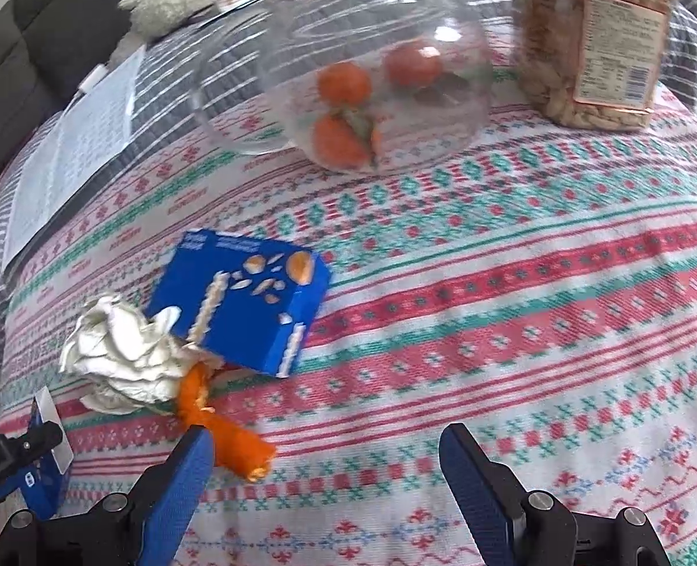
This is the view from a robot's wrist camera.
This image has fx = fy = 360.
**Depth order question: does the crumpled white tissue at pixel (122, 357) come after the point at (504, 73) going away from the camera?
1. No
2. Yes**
1.

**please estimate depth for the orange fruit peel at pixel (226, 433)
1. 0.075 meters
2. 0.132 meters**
2.

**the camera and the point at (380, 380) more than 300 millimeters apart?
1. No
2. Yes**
1.

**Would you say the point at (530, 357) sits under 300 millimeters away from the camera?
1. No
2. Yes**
2.

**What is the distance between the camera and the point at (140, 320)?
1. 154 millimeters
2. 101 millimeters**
1.

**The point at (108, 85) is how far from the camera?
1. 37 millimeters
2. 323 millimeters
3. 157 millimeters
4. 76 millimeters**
2.

